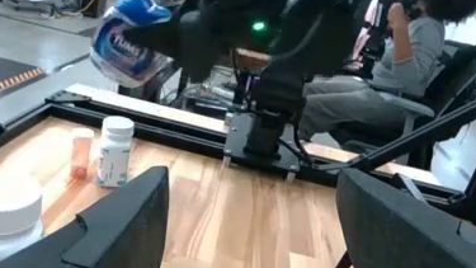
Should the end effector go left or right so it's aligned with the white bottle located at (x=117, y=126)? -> left
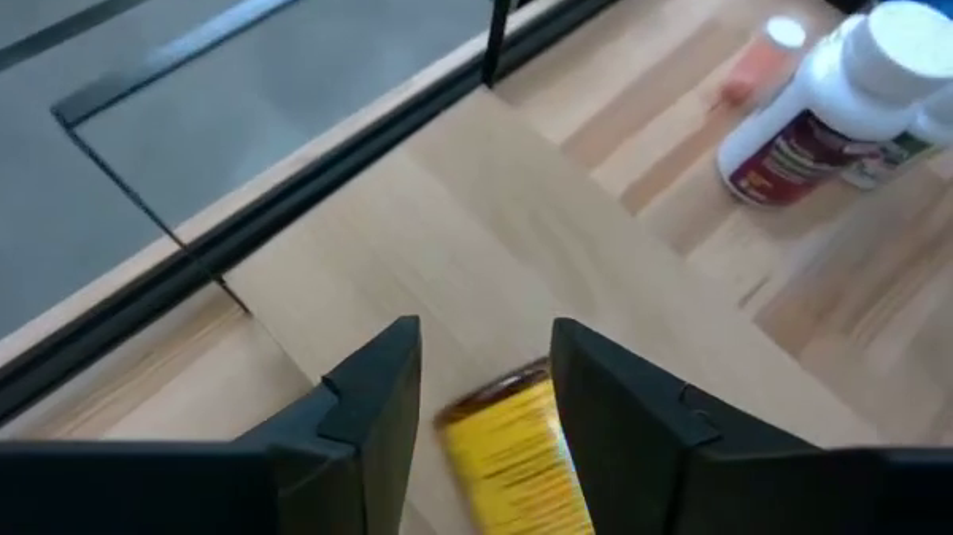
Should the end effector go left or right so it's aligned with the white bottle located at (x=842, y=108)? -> right
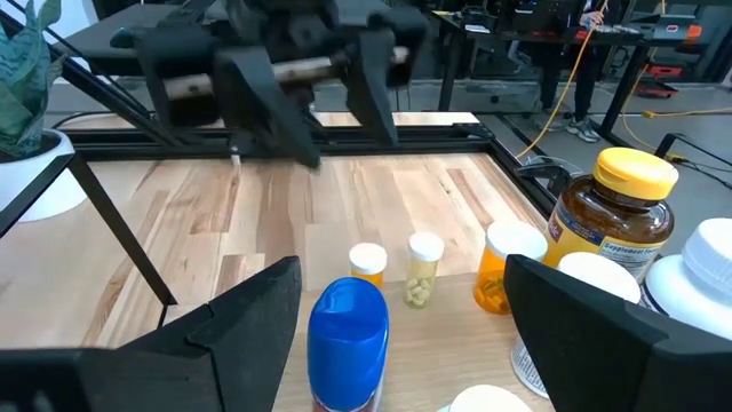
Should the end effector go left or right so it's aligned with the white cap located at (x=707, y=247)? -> right
